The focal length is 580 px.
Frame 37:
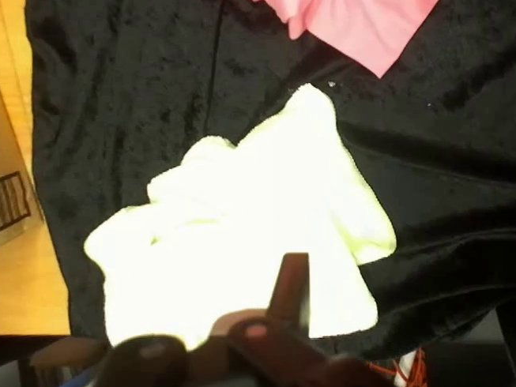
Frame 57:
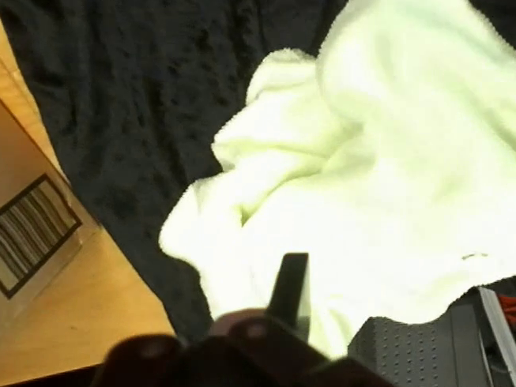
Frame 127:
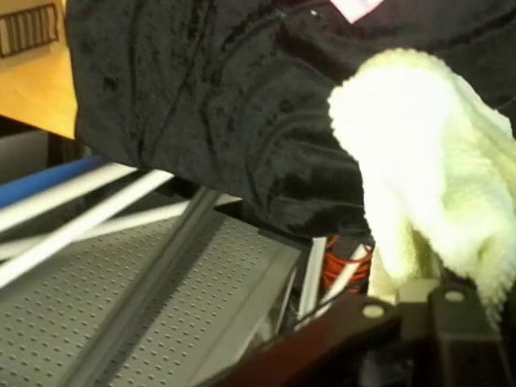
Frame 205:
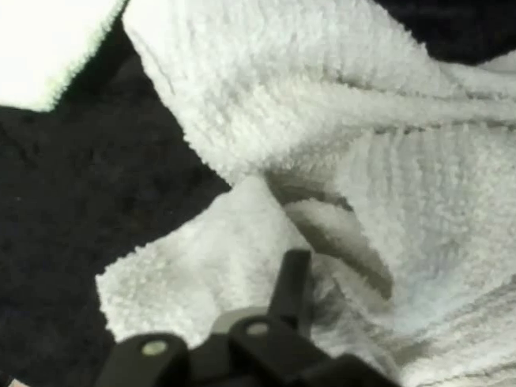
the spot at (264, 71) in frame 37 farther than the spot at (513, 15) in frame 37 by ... 6.0 cm
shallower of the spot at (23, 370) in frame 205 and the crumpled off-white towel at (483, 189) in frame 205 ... The crumpled off-white towel at (483, 189) in frame 205
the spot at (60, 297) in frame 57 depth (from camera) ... 43.8 cm
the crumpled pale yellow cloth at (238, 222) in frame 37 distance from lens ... 44.8 cm
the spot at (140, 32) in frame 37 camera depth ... 46.3 cm
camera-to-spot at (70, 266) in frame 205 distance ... 24.7 cm
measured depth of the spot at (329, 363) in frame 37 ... 9.6 cm
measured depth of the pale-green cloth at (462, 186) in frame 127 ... 14.1 cm
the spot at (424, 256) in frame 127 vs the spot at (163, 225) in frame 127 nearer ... The spot at (424, 256) in frame 127
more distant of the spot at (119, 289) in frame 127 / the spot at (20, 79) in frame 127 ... The spot at (119, 289) in frame 127
